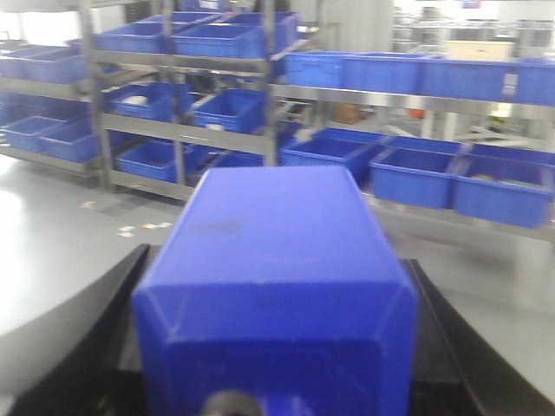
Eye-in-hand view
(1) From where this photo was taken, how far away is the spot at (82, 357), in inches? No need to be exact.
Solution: 3 inches
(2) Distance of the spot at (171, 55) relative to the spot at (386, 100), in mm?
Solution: 1298 millimeters
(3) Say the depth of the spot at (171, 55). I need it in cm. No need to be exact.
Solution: 251 centimeters
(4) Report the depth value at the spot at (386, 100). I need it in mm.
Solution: 1962 millimeters
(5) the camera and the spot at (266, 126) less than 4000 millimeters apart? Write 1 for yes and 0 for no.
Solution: 1
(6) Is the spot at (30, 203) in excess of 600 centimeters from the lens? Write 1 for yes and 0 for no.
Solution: 0
